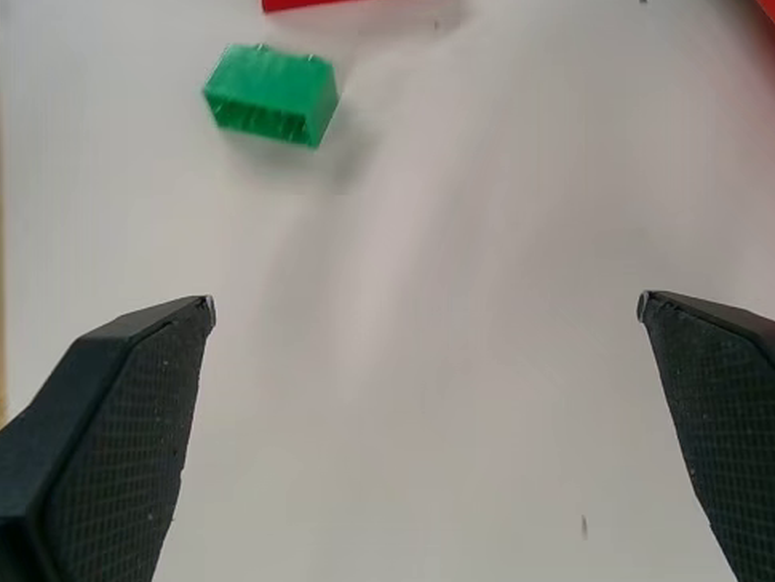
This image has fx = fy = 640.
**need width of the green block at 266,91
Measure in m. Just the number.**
0.023

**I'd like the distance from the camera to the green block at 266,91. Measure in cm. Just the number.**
16.9

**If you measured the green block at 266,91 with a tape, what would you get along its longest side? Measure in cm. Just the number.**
3.5

